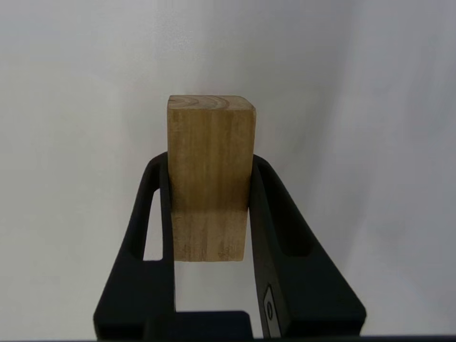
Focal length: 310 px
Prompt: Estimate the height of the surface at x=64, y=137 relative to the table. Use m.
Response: 0.000 m

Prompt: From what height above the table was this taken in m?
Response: 0.148 m

